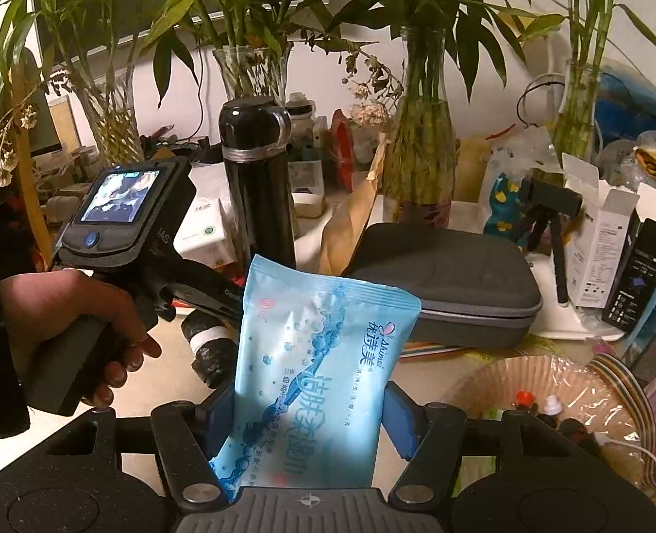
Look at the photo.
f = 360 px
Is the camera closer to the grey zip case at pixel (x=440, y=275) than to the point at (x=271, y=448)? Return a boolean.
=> False
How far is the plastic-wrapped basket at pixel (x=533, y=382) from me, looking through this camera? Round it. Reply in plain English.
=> Roughly 31cm.
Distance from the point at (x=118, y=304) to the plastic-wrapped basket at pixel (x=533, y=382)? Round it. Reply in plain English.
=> About 37cm, straight-line.
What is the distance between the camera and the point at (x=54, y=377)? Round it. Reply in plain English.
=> Looks like 15cm.
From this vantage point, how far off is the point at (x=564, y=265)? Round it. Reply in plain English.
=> It's roughly 41cm from the lens.
